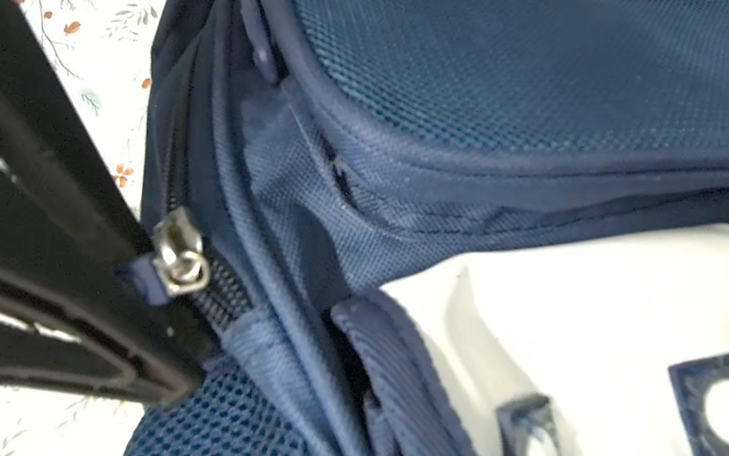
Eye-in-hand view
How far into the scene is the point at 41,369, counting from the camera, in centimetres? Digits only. 9.8
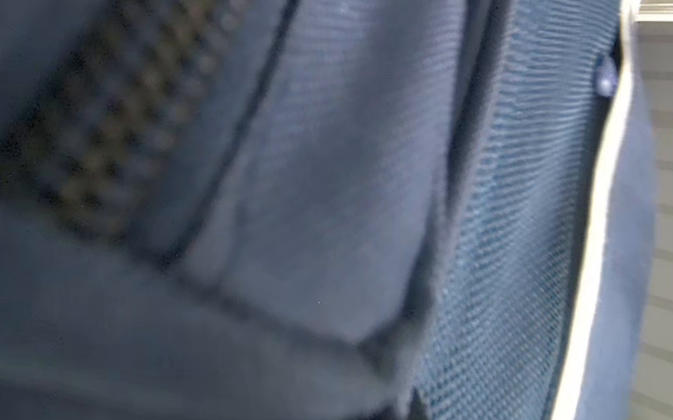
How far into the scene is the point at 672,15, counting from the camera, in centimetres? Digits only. 70.4
